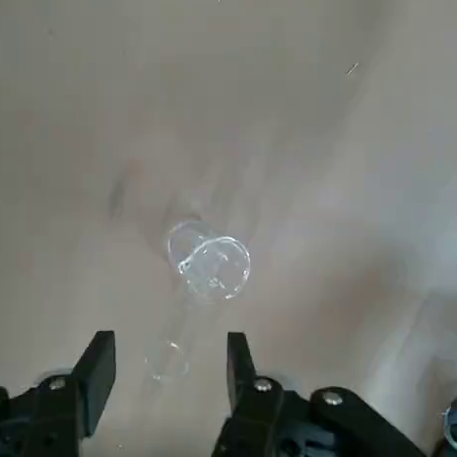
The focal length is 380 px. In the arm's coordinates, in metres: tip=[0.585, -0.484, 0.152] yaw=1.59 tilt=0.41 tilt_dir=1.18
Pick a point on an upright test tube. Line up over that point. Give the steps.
Upright test tube: pixel (206, 263)
Where the gripper would land: (111, 241)
Gap right in the image ≈ 0.077 m
Gap up in the image ≈ -0.029 m
Image right, in the arm's axes = (cos(yaw), sin(yaw)) = (cos(1.59), sin(1.59)) = (-0.019, 1.000)
Image up, in the arm's axes = (-sin(yaw), cos(yaw)) = (-1.000, -0.019)
Move = gap right × image right + gap up × image up = 0.077 × (-0.019, 1.000) + (-0.029) × (-1.000, -0.019) = (0.028, 0.078) m
Goal = tip + move = (0.585, -0.484) + (0.028, 0.078) = (0.613, -0.406) m
Distance to move = √(0.028² + 0.078²) = 0.083 m
Lined up before the move (within 0.02 m)? 0.083 ≥ 0.02, so no
